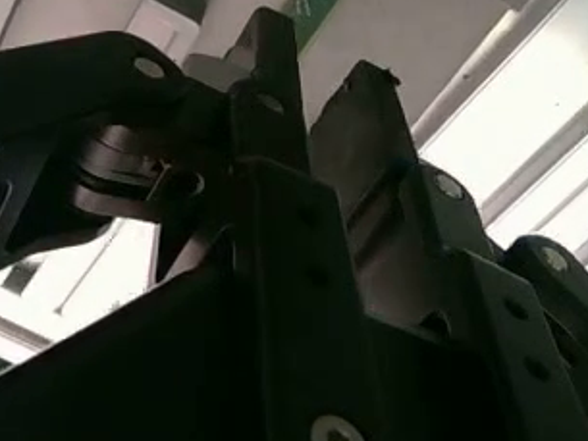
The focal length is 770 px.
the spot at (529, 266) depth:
4.9 in
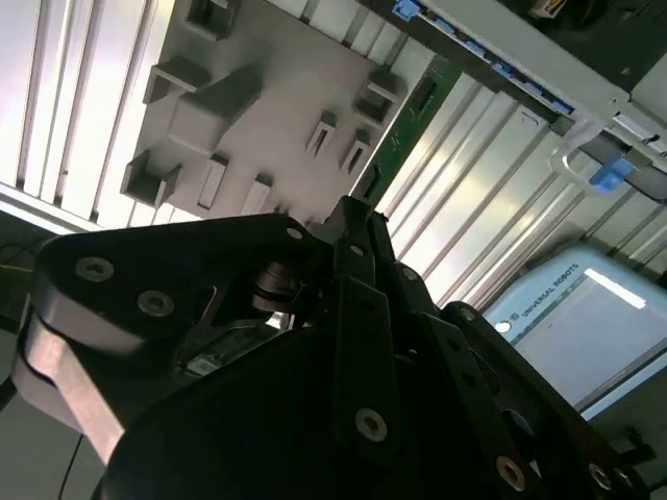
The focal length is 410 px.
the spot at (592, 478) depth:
3.2 in
